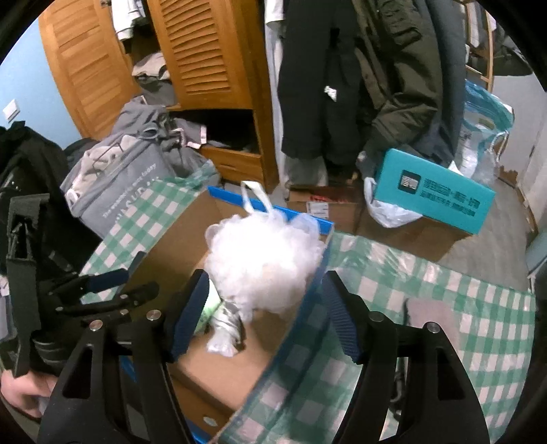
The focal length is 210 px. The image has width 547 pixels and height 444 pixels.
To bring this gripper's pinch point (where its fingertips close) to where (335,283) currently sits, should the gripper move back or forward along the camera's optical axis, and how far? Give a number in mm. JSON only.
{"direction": "back", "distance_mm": 29}

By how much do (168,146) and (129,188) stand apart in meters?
0.42

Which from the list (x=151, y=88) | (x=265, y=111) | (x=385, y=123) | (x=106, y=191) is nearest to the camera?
(x=385, y=123)

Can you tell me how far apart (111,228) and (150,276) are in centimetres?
36.0

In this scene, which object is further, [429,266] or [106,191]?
[106,191]

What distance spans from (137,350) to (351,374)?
296 mm

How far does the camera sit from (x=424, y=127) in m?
0.34

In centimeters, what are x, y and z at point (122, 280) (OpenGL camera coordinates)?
(-16.4, -6.9, -19.6)

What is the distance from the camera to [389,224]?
1.527 ft

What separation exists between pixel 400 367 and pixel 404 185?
388 millimetres

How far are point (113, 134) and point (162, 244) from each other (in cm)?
75.2

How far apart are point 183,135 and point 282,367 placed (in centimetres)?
100.9

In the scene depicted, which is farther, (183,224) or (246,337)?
(183,224)

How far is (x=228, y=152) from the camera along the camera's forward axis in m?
0.89

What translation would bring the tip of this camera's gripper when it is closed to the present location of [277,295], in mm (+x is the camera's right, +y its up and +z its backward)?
(14, -53, -113)

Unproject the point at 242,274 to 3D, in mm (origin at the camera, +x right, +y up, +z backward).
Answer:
(-27, -63, -247)

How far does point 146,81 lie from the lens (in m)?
0.77

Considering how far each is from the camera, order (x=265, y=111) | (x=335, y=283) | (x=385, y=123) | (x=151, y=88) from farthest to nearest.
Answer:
(x=151, y=88), (x=265, y=111), (x=385, y=123), (x=335, y=283)

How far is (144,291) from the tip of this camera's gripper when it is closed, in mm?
122

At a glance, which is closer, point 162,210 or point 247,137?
point 162,210

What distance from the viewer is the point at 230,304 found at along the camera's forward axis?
293 mm

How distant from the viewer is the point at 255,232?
25.9cm

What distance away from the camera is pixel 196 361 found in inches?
10.60

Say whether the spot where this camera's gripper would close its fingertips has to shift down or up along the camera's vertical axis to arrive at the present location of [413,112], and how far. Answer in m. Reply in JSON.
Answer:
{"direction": "up", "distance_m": 0.267}

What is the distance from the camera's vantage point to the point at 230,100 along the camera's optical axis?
2.158ft

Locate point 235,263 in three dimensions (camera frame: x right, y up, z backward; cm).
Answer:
(-3.5, -5.1, -24.9)

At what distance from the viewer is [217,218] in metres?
0.40
